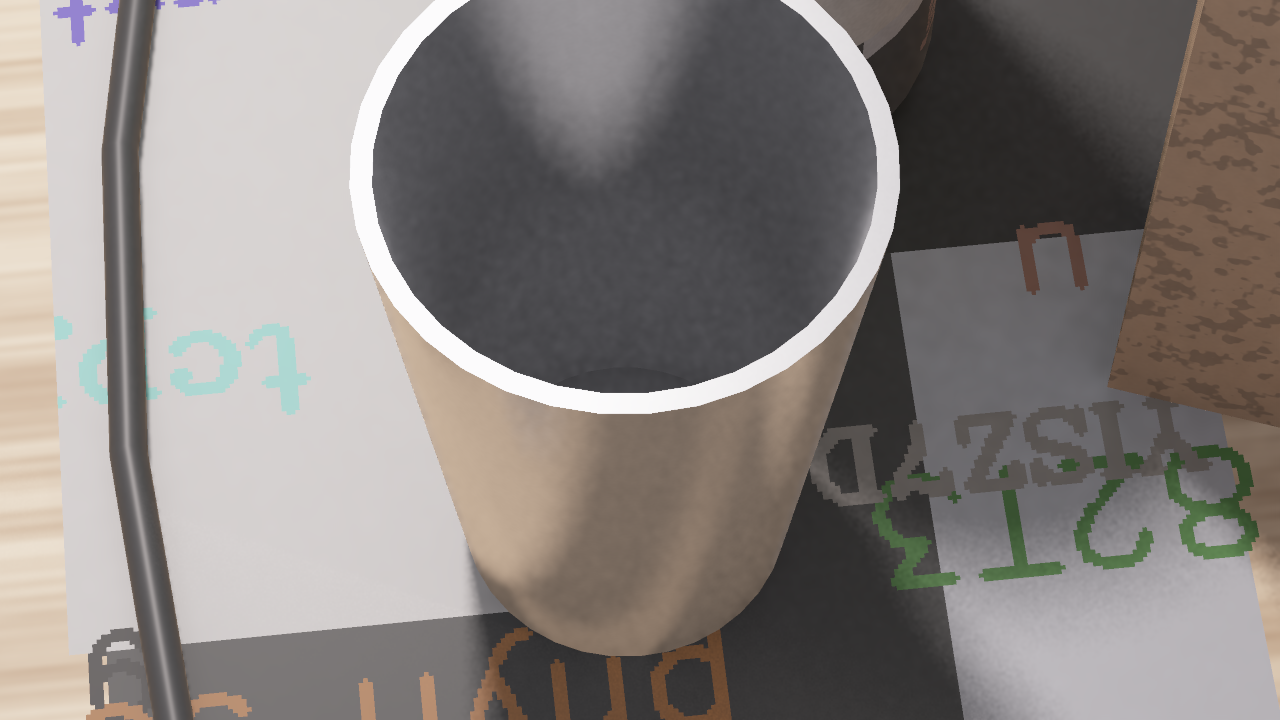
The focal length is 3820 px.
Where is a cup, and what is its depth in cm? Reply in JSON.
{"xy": [624, 274], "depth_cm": 59.5}
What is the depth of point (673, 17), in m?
0.539
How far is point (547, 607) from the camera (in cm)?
58.4
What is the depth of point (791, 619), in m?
0.602
